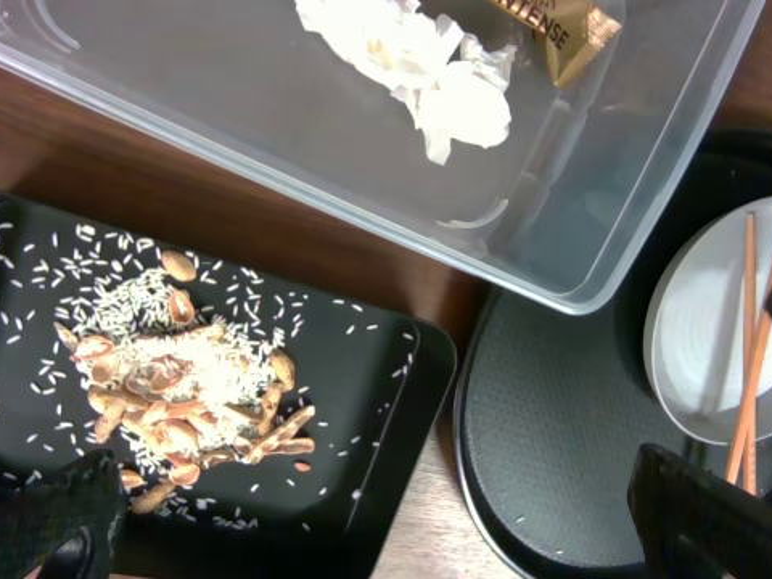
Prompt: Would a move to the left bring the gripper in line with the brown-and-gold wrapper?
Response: No

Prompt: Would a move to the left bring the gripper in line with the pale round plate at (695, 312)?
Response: No

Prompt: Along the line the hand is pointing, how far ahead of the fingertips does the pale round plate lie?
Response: Looks like 260 millimeters.

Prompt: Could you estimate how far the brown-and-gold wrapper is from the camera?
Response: I'd say 281 millimeters.

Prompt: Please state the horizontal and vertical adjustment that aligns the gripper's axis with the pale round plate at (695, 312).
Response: Go 228 millimeters to the right and 108 millimeters down.

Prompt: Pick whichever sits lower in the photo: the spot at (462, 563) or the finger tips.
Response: The spot at (462, 563) is lower in the photo.

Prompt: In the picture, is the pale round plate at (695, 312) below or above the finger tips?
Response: In the picture, the pale round plate at (695, 312) is above the finger tips.

